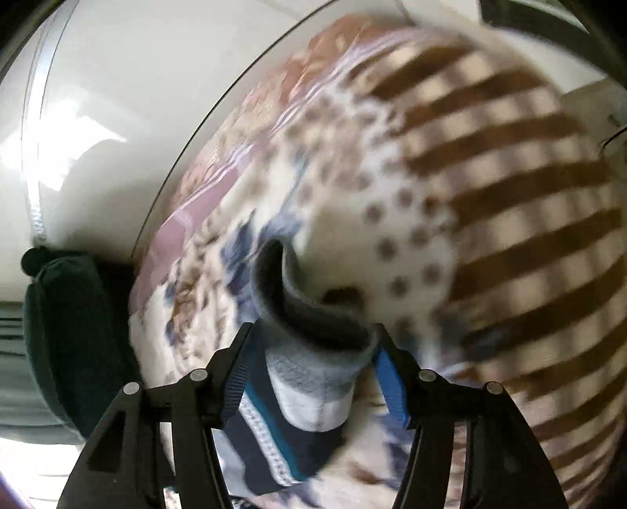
<question>how far away is the surface at 240,361 from the camera in this shot
[cm]</question>
<answer>About 9.0 cm.</answer>
<question>how far away is the surface at 501,233 from the camera in this shot
[cm]</question>
<answer>About 9.1 cm.</answer>
<question>how far away is the surface at 115,329 from the camera in this shot
[cm]</question>
<answer>About 42.5 cm.</answer>
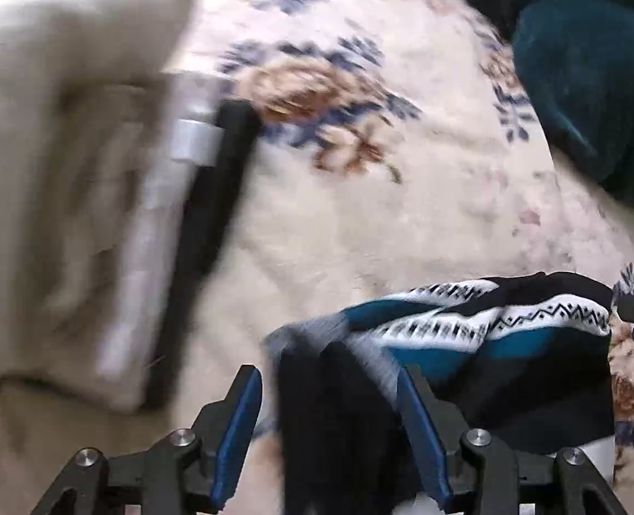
<question>how far away is the surface at 542,143 from the camera in this shot
[cm]</question>
<answer>About 26.2 cm.</answer>
<question>how far away is the surface at 259,297 from the camera in this shot
[cm]</question>
<answer>About 19.3 cm.</answer>
<question>how far away is the surface at 486,283 from the camera in this shot
[cm]</question>
<answer>About 19.1 cm.</answer>
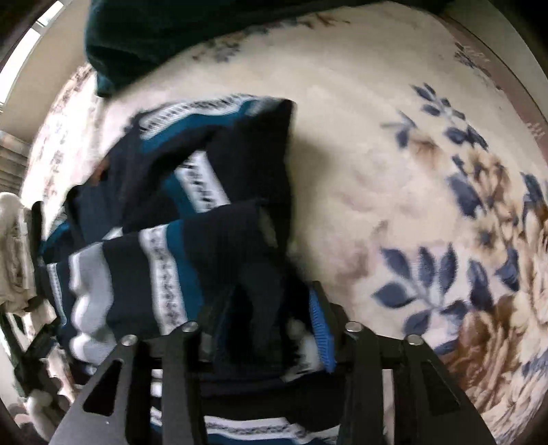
<question>how far away is the surface at 332,351 from the camera in this shot
[cm]</question>
<answer>About 6.5 cm.</answer>
<question>how far away is the surface at 407,148 from the camera in this shot
[cm]</question>
<answer>About 12.4 cm.</answer>
<question>how far away is the surface at 236,270 from the camera in this shot
[cm]</question>
<answer>About 11.0 cm.</answer>
